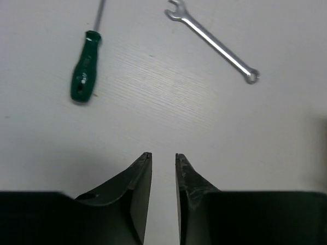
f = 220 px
Q: Let me know the depth of the green screwdriver at (82,67). Measure in millimetres.
A: 282 mm
Q: find the forward offset of the silver wrench at (210,41) from the fingertips along the tool axis
Measure in millimetres.
A: 246 mm
